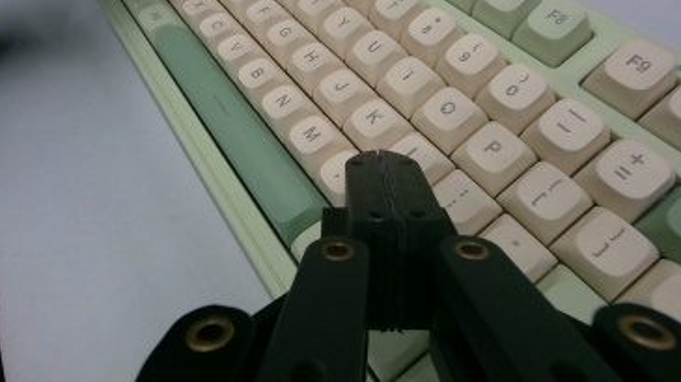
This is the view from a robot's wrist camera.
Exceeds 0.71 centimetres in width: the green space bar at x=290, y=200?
yes
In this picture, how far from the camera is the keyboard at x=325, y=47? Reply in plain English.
15.9 centimetres, roughly.
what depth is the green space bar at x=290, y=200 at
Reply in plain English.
I'd estimate 12.6 centimetres.
